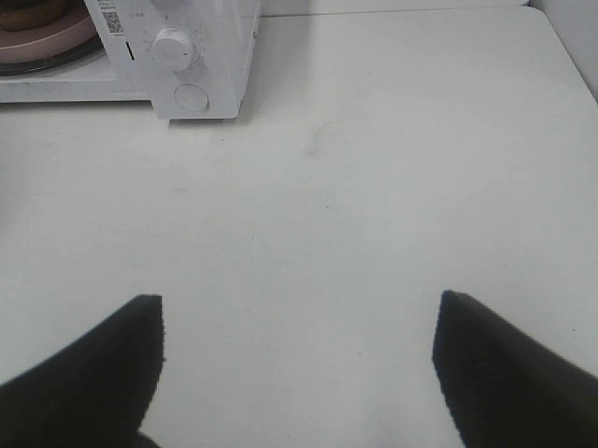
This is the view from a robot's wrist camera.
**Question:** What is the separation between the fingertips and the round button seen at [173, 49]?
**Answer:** Around 15 in.

